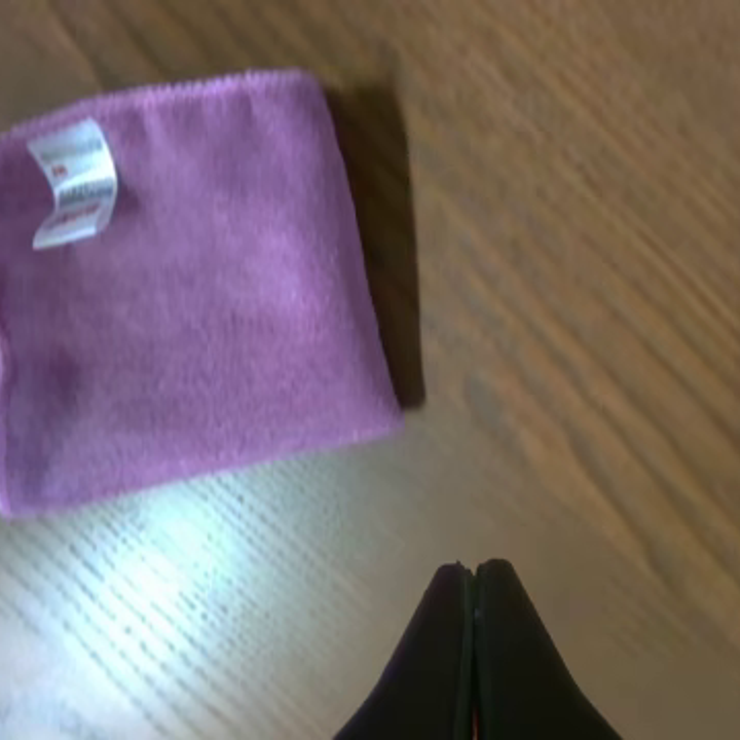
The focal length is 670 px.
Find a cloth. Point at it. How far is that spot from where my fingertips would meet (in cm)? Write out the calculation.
Where the fingertips would meet: at (463, 612), depth ~ 9.5 cm
Cloth: at (153, 352), depth ~ 21.3 cm
Forward = object depth - fingertip depth = 21.3 - 9.5 = 11.8 cm
Right of the fingertips ~ -9.9 cm
Down from the fingertips ~ -3.9 cm
Distance = sqrt(forward**2 + right**2 + down**2) = sqrt(11.8**2 + (-9.9)**2 + (-3.9)**2) = 15.9 cm
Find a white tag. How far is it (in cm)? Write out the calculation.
Pixel: (70, 153)
Edge pixels: (69, 129), (76, 240)
Size in the image = sqrt((76 - 69)**2 + (240 - 129)**2) = 111 px
True size ~ 3.2 cm
Distance = focal length * true size / size in the image = 670 * 3.2 / 111 = 19.3 cm
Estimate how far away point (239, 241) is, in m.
0.203
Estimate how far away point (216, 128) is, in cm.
19.1
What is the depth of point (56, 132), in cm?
18.5
